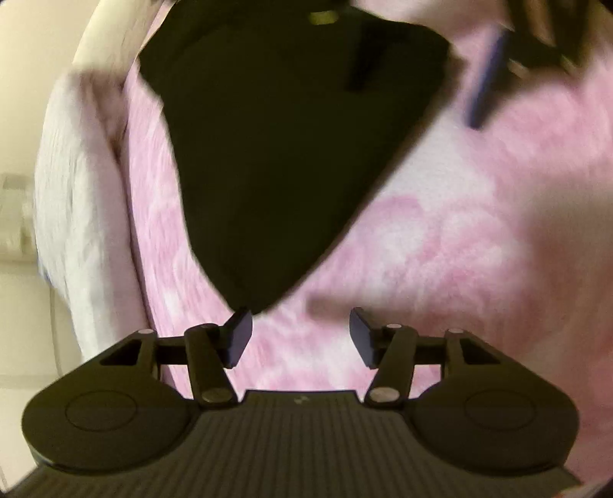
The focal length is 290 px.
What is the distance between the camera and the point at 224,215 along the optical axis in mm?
212

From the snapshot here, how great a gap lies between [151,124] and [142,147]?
0.055m

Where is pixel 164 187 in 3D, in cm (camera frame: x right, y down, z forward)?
(-17.5, -7.8, 32.6)

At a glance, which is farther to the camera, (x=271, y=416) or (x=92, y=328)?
(x=92, y=328)

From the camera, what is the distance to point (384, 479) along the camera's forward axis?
0.120ft

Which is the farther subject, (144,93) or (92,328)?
(144,93)

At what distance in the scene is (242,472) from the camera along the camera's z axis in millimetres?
39

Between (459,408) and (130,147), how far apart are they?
0.696m

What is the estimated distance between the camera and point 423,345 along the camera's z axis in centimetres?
8.7

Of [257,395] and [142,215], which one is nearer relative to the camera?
[257,395]

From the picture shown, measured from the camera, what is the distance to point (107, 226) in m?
0.428

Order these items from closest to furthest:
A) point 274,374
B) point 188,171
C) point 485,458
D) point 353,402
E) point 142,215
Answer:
point 485,458
point 353,402
point 274,374
point 188,171
point 142,215

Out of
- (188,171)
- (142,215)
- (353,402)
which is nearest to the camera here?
(353,402)

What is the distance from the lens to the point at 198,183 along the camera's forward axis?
0.248m

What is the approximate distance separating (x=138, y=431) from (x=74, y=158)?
71.4cm

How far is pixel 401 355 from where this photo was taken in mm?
80

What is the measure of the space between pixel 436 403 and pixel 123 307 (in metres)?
0.437

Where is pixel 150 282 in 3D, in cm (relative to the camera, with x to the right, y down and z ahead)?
(-21.8, 4.7, 36.5)

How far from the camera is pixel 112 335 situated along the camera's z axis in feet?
1.086

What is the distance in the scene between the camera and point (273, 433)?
4.9cm

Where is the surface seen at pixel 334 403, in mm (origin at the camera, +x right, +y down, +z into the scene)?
(7, 36, 60)

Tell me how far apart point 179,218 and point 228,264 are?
0.111 m

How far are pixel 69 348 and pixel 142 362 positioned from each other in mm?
1806
